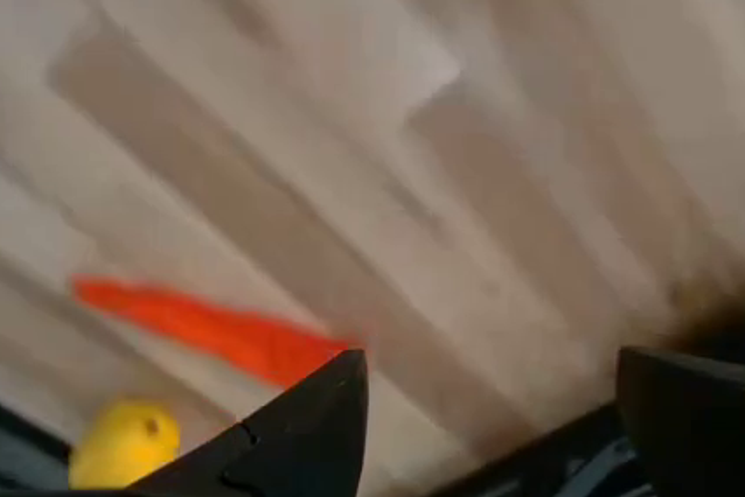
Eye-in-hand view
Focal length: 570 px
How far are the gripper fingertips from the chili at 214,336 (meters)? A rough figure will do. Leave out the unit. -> 0.23
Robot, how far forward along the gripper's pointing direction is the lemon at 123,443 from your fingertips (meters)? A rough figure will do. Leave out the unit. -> 0.14
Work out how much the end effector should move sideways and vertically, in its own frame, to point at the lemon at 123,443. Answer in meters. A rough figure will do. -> left by 0.17, then down by 0.13
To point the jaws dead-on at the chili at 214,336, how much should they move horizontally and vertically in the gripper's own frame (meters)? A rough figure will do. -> left by 0.13, then down by 0.08
